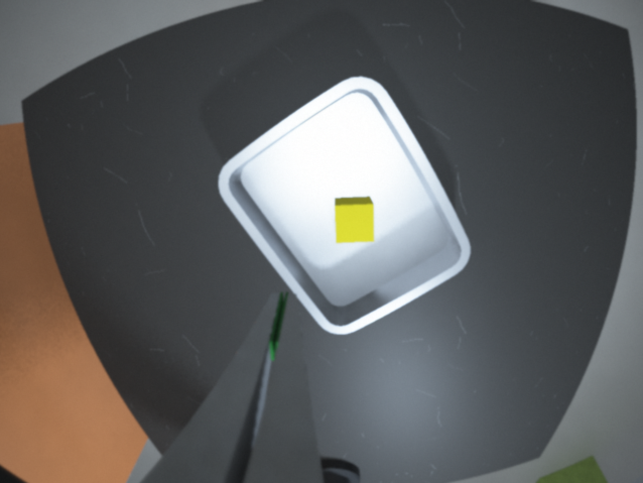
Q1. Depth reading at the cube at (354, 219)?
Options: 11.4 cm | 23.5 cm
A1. 23.5 cm

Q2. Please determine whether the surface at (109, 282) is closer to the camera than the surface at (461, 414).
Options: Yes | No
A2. Yes

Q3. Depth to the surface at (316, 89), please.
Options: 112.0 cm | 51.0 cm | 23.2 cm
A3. 23.2 cm

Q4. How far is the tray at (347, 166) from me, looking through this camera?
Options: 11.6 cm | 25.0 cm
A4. 25.0 cm

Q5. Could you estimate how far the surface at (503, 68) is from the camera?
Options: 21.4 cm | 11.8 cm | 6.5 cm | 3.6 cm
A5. 21.4 cm

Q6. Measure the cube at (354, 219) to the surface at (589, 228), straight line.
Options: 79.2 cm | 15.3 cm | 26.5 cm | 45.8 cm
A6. 26.5 cm

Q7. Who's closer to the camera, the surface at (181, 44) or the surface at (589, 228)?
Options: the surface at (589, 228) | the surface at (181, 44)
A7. the surface at (181, 44)

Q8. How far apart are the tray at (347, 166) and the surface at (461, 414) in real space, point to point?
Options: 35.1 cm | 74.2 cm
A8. 35.1 cm

